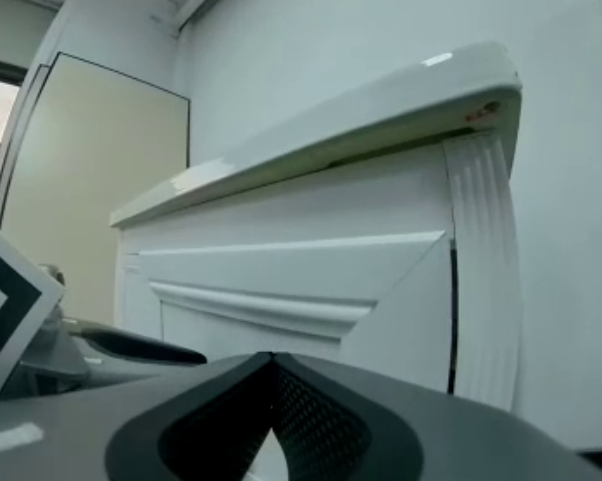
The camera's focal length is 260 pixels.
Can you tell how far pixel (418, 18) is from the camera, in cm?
Around 64 centimeters.
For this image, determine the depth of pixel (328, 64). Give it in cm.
That's 86 centimeters.
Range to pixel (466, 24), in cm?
Roughly 55 centimeters from the viewpoint.
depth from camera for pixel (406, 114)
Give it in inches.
Pixel (406, 114) sits about 7 inches away.
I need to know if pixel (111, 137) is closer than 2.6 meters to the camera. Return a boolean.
True
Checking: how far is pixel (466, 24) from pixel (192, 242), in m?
About 0.93 meters apart.
